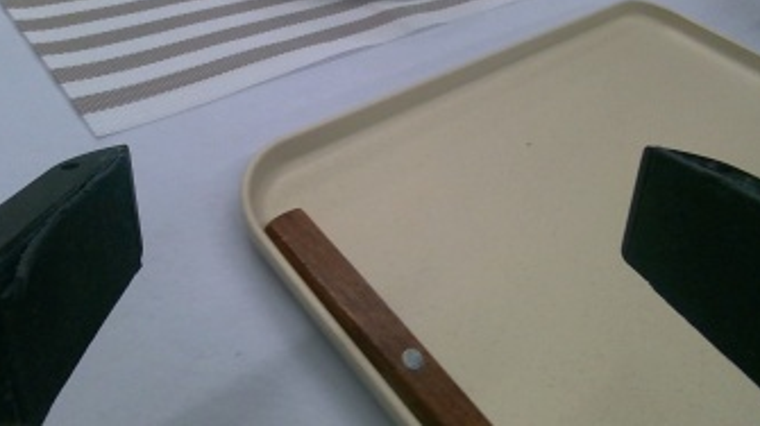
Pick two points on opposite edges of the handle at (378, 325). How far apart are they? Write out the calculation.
True span ≈ 1.4 cm
Opposite edges: (357, 344), (393, 313)
Span in pixels = √((393 - 357)² + (344 - 313)²) = 48 px
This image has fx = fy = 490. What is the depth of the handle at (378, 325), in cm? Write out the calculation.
Distance = focal length × true span / span in pixels = 490 × 1.4 / 48 = 14.3 cm
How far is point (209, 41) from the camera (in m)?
0.26
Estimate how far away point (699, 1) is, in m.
0.44
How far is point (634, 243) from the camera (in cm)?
9.1
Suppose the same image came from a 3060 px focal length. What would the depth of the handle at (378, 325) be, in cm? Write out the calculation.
Distance = focal length × true span / span in pixels = 3060 × 1.4 / 48 = 89.2 cm
